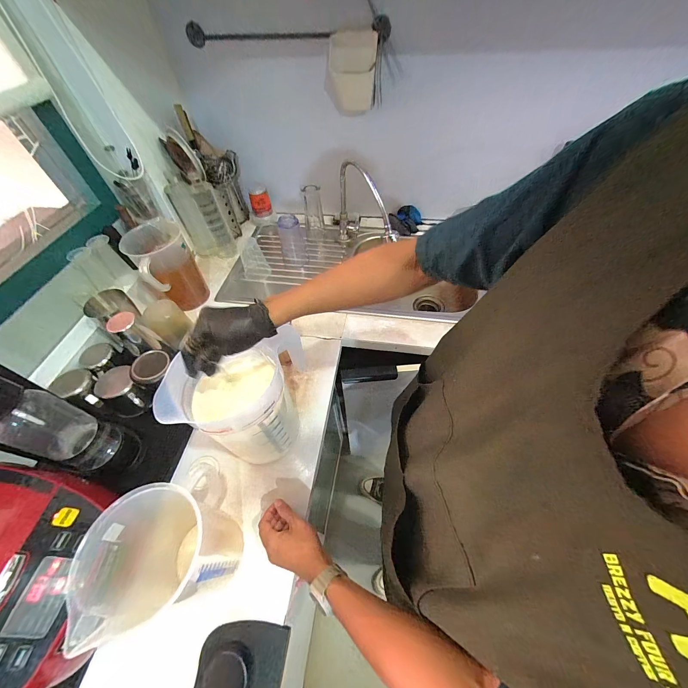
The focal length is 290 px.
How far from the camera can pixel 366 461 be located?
144.3 cm

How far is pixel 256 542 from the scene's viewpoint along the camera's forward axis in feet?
1.770

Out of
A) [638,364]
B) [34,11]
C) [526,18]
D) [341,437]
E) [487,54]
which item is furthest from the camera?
[341,437]

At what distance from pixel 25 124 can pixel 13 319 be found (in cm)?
41.7

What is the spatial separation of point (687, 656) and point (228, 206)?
117.6 cm

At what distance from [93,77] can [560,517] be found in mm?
1106

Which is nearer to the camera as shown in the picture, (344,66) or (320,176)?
(344,66)

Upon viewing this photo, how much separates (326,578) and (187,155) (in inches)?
39.71

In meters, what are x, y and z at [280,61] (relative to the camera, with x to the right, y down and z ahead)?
(-0.171, -0.762, 0.780)

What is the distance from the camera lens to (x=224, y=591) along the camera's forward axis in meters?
0.493

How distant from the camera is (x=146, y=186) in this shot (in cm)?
81.0

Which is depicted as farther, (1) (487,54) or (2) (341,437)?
(2) (341,437)

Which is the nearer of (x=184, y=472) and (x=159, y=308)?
(x=184, y=472)

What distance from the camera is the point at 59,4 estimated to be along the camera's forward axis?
0.566 metres

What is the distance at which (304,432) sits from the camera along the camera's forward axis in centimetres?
64.4

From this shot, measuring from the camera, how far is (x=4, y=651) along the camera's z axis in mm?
317

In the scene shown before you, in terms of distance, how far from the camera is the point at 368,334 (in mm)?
786

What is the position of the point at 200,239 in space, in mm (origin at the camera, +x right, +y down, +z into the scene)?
(-501, -366, 1011)

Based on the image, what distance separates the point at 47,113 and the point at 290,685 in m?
1.721

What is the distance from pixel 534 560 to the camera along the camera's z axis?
0.210 meters

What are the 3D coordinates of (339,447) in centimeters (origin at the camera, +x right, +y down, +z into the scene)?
(-2.3, 52.7, 146.9)

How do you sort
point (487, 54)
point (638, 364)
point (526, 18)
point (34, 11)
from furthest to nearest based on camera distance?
point (487, 54)
point (526, 18)
point (34, 11)
point (638, 364)

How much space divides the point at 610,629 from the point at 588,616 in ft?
0.037
